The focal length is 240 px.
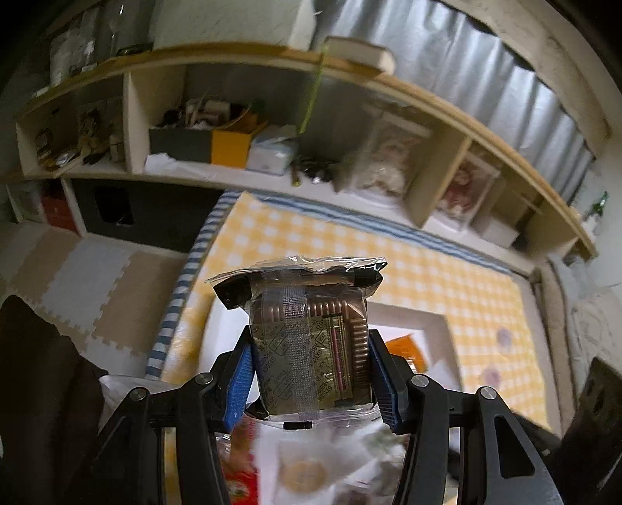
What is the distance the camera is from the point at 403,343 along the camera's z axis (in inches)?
11.79

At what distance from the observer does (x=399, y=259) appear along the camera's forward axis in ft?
1.438

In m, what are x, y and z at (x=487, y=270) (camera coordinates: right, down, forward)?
(0.448, -0.001, 0.503)

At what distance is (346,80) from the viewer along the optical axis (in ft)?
1.013

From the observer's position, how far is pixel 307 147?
2.160 ft

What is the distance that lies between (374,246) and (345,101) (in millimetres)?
448

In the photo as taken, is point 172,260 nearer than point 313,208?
No

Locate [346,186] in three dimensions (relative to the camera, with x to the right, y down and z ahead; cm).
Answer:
(8.0, -19.8, 54.0)

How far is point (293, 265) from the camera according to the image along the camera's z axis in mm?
103

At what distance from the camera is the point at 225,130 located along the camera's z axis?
45.6cm

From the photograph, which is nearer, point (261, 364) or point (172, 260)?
point (261, 364)

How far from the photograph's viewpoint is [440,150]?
0.431 m

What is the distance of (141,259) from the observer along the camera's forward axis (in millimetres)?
586

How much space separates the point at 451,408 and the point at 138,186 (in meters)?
0.691

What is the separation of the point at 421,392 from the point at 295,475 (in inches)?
8.35

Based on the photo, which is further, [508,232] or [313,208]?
[508,232]

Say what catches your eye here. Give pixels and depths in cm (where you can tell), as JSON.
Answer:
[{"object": "yellow checked cloth", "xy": [389, 272]}, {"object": "white tray", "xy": [432, 323], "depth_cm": 34.3}, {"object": "long wooden shelf", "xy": [259, 180], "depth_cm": 49.6}, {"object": "clear-wrapped brown cake packet", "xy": [307, 334]}]

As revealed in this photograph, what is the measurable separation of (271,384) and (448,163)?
0.512 meters
